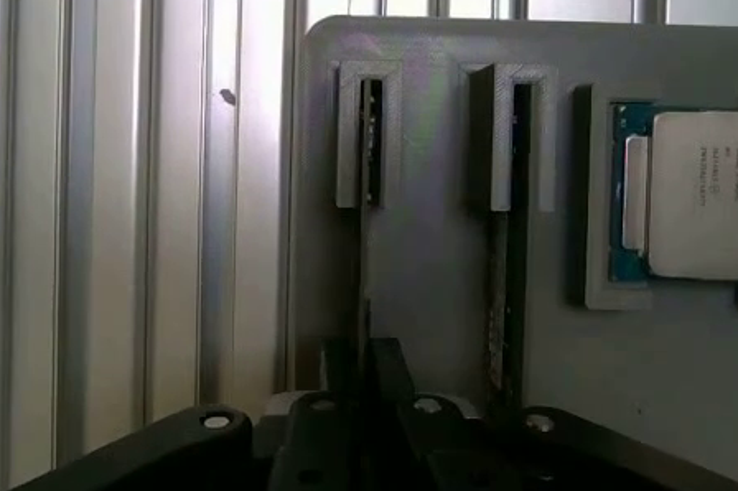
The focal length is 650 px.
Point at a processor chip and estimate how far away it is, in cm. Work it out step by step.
Location: (723, 170)
Endpoints: (723, 112), (723, 279)
Size in pixels = 279 − 112 = 167 px
Physical size ≈ 4.2 cm
Depth = focal length × physical size / size in pixels = 650 × 4.2 / 167 = 16.3 cm
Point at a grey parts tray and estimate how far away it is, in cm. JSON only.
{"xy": [478, 251], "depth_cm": 17.5}
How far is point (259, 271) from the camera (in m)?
0.183
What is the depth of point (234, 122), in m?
0.186
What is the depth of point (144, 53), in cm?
18.2
